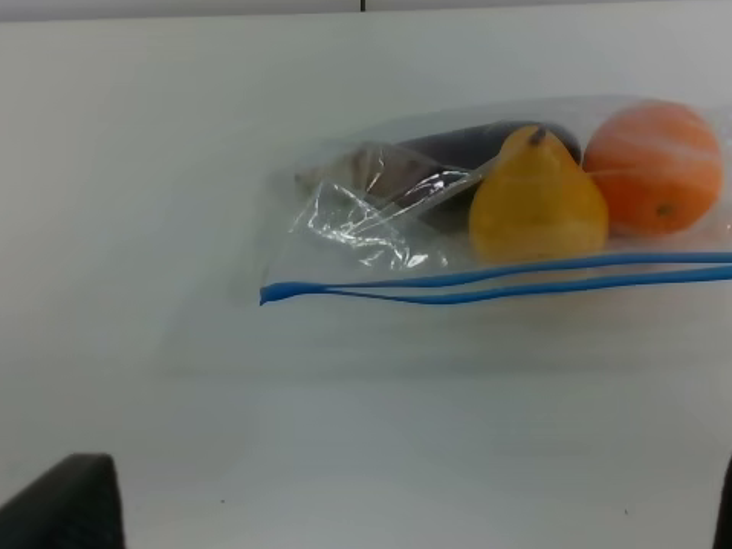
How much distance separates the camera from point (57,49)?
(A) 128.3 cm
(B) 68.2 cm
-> B
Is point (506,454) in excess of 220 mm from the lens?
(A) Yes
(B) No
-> A
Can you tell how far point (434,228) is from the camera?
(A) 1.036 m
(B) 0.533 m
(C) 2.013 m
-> B
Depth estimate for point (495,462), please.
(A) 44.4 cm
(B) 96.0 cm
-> A
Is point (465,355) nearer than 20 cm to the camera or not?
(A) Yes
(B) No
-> B
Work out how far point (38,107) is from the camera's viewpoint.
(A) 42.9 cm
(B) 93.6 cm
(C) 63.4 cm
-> C
